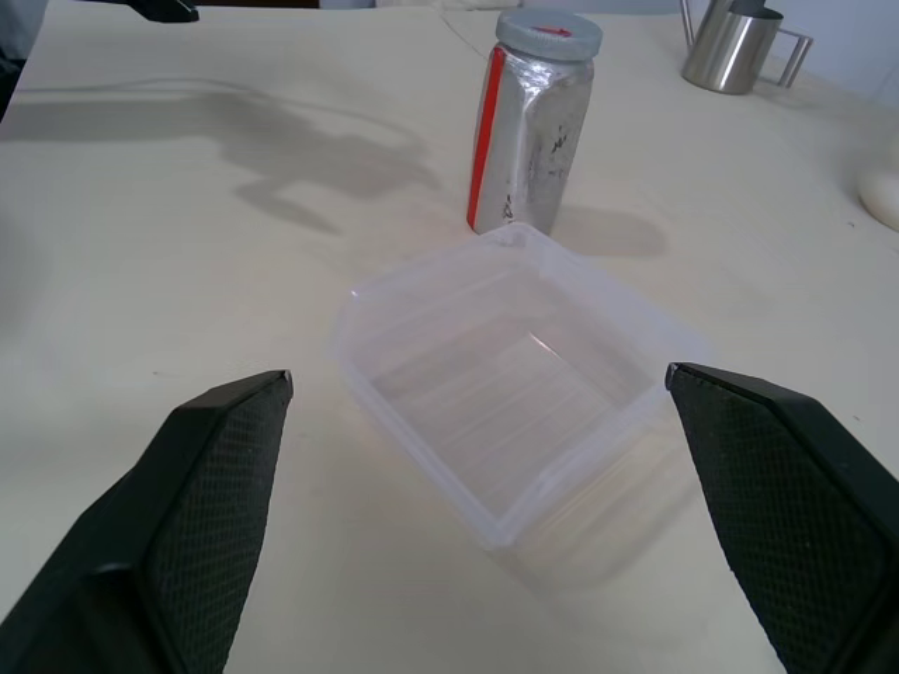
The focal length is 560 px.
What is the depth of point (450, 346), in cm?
25.5
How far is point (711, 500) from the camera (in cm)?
8.9
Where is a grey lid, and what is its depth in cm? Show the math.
Pixel: (548, 34)
Edges: (498, 26), (600, 41)
Span in pixels = √((600 − 498)² + (41 − 26)²) = 103 px
Actual span ≈ 4.8 cm
Depth = focal length × actual span ÷ span in pixels = 560 × 4.8 ÷ 103 = 26.1 cm
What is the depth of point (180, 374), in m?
0.22
